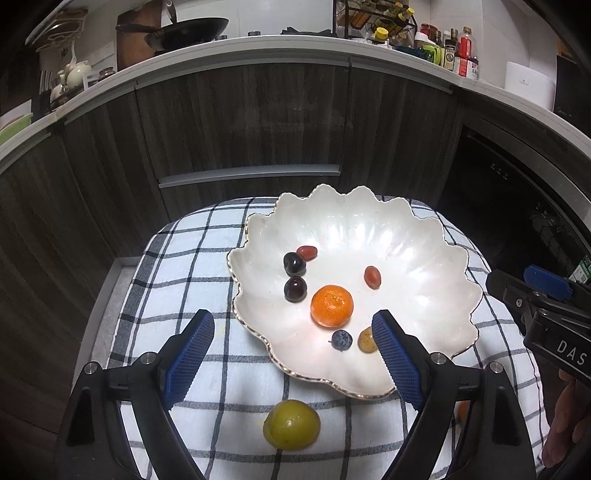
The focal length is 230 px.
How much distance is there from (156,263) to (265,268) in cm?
17.4

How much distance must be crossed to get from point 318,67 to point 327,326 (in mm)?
585

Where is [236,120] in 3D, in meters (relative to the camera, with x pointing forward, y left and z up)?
(0.526, 0.151, 0.353)

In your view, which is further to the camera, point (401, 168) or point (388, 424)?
point (401, 168)

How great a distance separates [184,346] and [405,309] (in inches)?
9.84

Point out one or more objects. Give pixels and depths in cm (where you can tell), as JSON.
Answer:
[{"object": "checked cloth", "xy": [192, 266], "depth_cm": 29.5}, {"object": "blueberry", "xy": [342, 340], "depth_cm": 20.8}, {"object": "dark oven", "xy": [510, 206]}, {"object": "yellow-brown grape", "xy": [366, 339], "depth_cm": 20.3}, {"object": "green plum", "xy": [291, 425], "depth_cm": 13.3}, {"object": "mandarin", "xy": [331, 305], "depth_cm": 21.6}]

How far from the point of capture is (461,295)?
0.207 meters

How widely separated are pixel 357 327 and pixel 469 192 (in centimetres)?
63.8

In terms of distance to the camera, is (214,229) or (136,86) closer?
(214,229)

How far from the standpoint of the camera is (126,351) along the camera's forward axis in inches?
7.70

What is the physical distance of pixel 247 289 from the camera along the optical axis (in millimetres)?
219

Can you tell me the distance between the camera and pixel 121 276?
848 millimetres

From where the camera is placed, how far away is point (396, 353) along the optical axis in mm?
80

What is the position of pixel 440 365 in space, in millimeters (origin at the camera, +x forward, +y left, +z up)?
(63, -55, -42)

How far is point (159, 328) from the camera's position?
22.6 cm

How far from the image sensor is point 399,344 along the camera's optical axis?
80 mm

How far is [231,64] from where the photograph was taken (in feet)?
1.337

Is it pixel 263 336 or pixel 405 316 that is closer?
pixel 263 336
